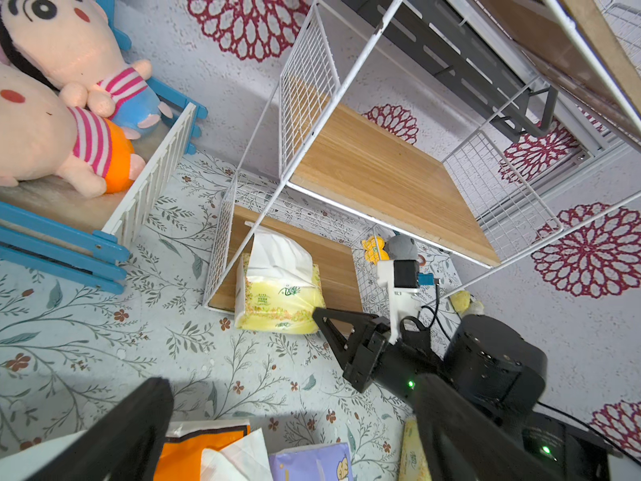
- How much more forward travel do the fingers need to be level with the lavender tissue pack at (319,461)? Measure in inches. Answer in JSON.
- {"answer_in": 3.6}
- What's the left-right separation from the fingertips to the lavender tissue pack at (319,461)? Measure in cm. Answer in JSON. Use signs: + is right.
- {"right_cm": 2.2}
